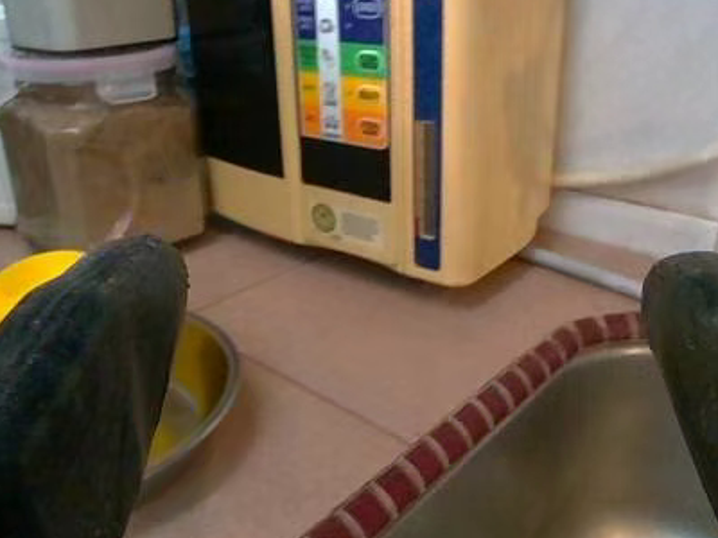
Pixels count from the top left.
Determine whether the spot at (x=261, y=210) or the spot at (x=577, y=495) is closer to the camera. The nearer one is the spot at (x=577, y=495).
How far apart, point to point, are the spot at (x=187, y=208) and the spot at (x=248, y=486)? About 25.5 centimetres apart.
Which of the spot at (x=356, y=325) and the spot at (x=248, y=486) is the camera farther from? That's the spot at (x=356, y=325).
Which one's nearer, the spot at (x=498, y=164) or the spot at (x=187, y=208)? The spot at (x=498, y=164) sits closer.
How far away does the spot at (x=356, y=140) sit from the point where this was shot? The spot at (x=356, y=140) sits about 42.5 centimetres away.
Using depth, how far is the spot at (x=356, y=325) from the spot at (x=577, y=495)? Roughly 16.3 centimetres in a straight line.
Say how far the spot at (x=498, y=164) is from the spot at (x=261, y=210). Straight line: 17.3 centimetres.
